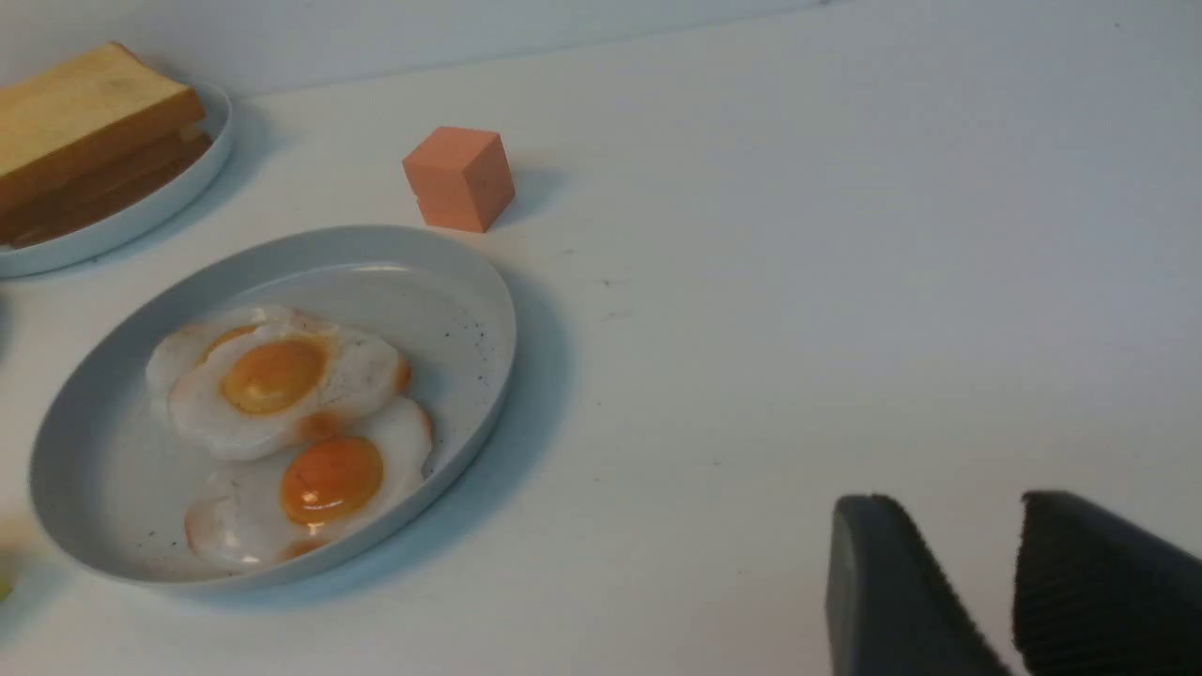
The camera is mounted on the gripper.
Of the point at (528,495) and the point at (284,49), the point at (528,495) is lower.
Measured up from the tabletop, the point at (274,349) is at 24 mm.
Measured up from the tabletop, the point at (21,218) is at 27 mm.
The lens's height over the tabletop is 235 mm.
